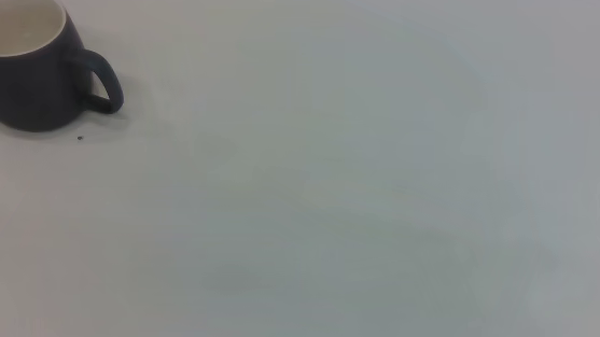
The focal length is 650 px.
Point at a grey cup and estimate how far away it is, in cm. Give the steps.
Pixel: (42, 70)
Opposite edges: (61, 5), (61, 127)
Size in pixels = 127 − 5 = 122 px
True size ≈ 10.0 cm
Depth = focal length × true size ÷ size in pixels = 650 × 10.0 ÷ 122 = 53.3 cm
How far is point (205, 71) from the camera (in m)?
0.622
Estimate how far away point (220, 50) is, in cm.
63.8
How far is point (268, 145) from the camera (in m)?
0.585
